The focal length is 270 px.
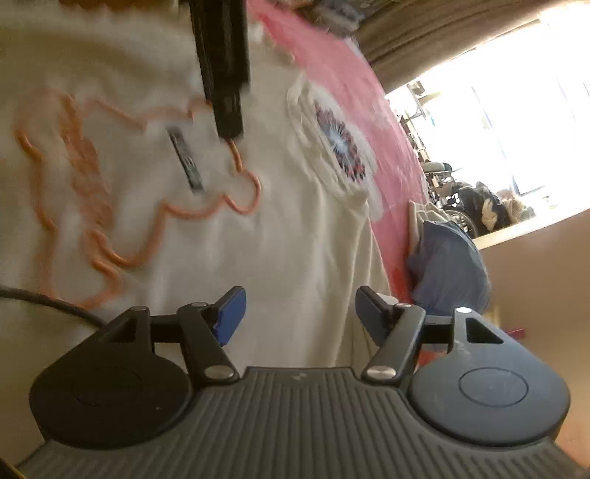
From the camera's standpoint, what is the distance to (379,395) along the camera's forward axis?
0.168ft

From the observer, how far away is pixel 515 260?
52.30 inches

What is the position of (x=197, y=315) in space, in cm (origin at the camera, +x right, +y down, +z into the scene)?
(-3.6, 2.4, 8.8)

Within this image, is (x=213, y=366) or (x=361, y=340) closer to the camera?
(x=213, y=366)

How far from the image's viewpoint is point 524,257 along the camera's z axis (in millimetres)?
1289

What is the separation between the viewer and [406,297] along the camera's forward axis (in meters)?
0.44

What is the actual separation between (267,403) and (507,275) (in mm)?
1850

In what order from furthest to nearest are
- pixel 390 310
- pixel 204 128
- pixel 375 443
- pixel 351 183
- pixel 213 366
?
pixel 351 183 → pixel 204 128 → pixel 390 310 → pixel 213 366 → pixel 375 443

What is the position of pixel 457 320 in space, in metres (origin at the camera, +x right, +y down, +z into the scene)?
(0.052, 0.025, 0.079)

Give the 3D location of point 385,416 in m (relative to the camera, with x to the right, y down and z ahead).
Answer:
(0.017, 0.034, 0.045)

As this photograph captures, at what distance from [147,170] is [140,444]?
0.581 feet

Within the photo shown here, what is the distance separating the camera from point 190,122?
0.21m

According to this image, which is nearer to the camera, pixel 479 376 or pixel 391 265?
pixel 479 376

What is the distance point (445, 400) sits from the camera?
0.05m

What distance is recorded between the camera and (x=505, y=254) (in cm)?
136.9

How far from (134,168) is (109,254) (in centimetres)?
6.4

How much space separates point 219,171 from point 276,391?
0.665 feet

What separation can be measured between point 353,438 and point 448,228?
498mm

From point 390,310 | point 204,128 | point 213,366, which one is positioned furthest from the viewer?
point 204,128

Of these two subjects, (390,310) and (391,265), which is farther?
(391,265)

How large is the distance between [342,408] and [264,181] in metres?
0.24

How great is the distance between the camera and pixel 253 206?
23.9cm

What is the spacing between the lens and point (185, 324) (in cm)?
8.1
